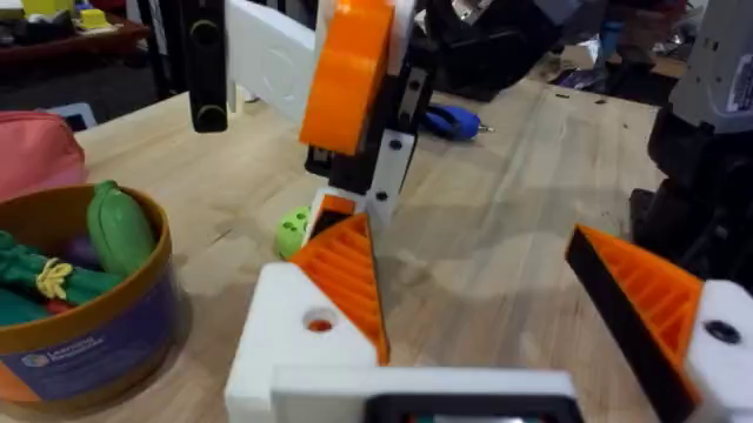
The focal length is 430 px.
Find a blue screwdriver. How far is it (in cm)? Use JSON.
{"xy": [453, 121], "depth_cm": 62.5}
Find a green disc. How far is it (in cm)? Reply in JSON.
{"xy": [292, 230], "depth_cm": 41.4}
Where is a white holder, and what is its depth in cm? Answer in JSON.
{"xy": [288, 346], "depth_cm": 12.3}
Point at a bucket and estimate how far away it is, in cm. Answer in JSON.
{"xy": [82, 317], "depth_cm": 23.1}
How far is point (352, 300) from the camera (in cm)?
14.4
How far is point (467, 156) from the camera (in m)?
0.609
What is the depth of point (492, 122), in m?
0.712
